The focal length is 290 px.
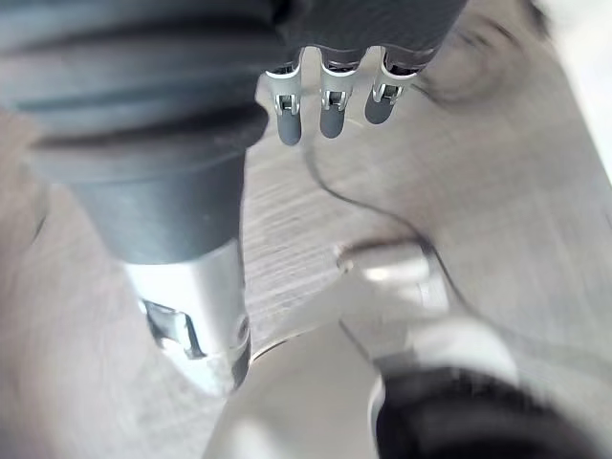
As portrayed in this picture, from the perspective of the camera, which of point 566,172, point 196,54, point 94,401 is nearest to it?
point 196,54

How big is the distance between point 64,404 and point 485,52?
1.36m

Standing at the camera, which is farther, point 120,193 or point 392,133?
point 392,133

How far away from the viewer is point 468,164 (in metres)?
0.57

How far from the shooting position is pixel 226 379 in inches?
3.01

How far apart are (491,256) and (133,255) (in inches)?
25.76

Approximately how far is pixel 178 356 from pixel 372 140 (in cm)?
63.2

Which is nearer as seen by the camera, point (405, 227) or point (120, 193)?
point (120, 193)

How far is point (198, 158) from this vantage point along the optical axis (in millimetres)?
47

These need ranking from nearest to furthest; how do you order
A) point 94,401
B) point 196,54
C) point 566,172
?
point 196,54
point 566,172
point 94,401

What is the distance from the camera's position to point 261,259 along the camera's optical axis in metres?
0.68

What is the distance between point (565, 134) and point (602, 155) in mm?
75

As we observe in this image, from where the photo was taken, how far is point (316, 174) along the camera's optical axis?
64.7cm

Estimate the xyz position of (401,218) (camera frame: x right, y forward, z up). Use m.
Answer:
(0.213, 0.599, 0.046)

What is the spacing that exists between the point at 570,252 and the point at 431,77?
17.12 inches

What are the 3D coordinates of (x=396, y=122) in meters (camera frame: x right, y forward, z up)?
(0.206, 0.608, 0.248)

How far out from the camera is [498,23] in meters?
0.58

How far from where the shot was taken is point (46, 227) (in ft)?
2.74

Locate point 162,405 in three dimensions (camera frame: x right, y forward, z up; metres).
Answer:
(-0.350, 0.738, -0.424)

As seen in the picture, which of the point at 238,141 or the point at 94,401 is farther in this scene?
the point at 94,401

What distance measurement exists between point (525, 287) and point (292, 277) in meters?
0.46

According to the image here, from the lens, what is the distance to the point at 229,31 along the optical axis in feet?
0.15

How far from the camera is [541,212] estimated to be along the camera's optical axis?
545 millimetres
